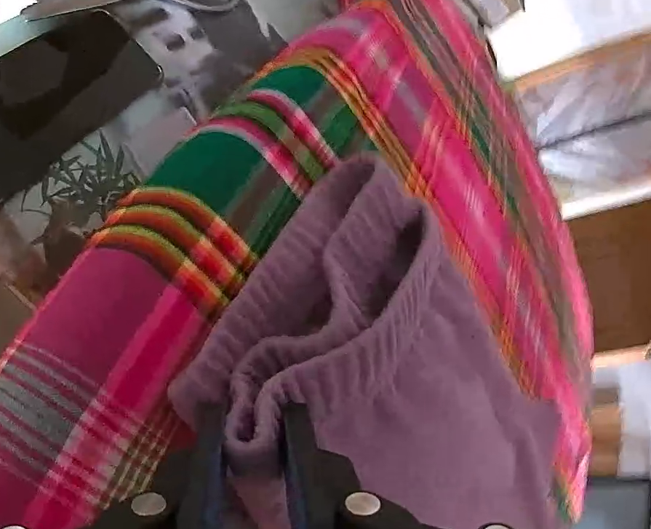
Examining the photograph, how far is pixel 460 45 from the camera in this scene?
1.520 ft

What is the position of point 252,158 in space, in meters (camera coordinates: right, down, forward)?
(-0.028, -0.041, 0.167)

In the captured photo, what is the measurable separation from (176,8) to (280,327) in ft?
1.001

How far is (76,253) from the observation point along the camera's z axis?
0.217m

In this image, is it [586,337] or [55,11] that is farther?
[586,337]

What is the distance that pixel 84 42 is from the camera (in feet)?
0.777

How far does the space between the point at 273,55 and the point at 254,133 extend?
259mm

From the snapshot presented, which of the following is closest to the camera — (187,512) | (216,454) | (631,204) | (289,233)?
(187,512)

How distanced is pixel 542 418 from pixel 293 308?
279 millimetres

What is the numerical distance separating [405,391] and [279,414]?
8.2 centimetres

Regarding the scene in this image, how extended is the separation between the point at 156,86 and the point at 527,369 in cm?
38.9

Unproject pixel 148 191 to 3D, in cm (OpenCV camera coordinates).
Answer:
(-6.1, -2.7, 14.5)

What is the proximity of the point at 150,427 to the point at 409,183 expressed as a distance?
20.0 centimetres

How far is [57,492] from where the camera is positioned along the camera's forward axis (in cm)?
8.7

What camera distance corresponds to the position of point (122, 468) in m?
0.103

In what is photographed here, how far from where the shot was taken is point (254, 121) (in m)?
0.177

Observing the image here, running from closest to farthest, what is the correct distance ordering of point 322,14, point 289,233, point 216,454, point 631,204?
point 216,454, point 289,233, point 322,14, point 631,204

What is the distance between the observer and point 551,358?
1.510 feet

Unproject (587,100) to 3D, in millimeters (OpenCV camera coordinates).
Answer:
(1101, -683, 1519)

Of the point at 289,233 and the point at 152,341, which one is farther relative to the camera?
the point at 289,233

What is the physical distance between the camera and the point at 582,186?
71.78 inches

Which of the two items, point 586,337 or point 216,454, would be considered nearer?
point 216,454

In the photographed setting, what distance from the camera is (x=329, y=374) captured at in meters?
0.130
